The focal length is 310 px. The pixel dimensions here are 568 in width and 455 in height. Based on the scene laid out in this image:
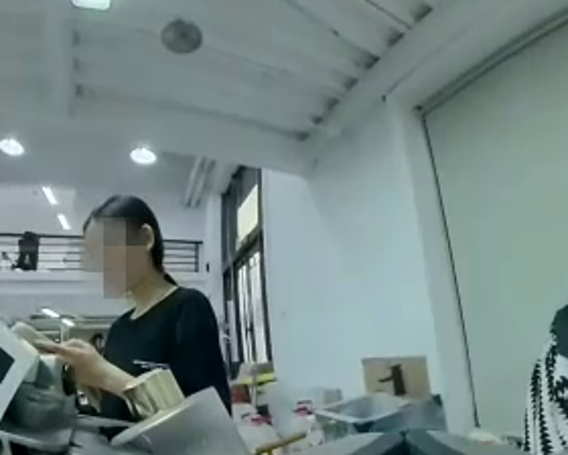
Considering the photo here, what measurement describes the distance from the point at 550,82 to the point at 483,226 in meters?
0.820

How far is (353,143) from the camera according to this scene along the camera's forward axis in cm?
219.9

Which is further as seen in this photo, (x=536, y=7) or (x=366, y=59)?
(x=366, y=59)

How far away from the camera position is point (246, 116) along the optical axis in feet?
8.223

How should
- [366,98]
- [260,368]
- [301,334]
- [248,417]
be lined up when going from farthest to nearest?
[260,368]
[301,334]
[366,98]
[248,417]

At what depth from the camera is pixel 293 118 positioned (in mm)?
2536

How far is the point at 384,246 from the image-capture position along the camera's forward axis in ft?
5.741

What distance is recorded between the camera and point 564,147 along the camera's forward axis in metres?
0.986

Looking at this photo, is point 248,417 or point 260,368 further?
point 260,368

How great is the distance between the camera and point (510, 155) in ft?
4.107

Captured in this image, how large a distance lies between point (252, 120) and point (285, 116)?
25.5 centimetres

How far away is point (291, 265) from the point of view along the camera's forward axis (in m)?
2.904

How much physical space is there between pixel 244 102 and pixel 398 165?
4.135ft

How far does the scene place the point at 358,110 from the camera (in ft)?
6.938

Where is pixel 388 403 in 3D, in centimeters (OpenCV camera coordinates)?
(47.3, 87.8, 132.2)

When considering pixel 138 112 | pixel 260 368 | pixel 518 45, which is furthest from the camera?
pixel 260 368

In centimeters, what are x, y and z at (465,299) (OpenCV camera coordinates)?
(93.4, 36.7, 138.8)

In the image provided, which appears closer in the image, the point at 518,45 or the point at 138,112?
the point at 518,45

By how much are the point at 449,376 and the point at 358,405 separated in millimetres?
509

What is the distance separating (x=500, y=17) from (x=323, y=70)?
115.1 cm

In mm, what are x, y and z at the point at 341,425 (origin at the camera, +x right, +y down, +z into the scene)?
(190, 813, 1112)

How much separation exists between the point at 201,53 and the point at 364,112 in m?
1.117

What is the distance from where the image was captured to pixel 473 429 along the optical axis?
3.640 ft
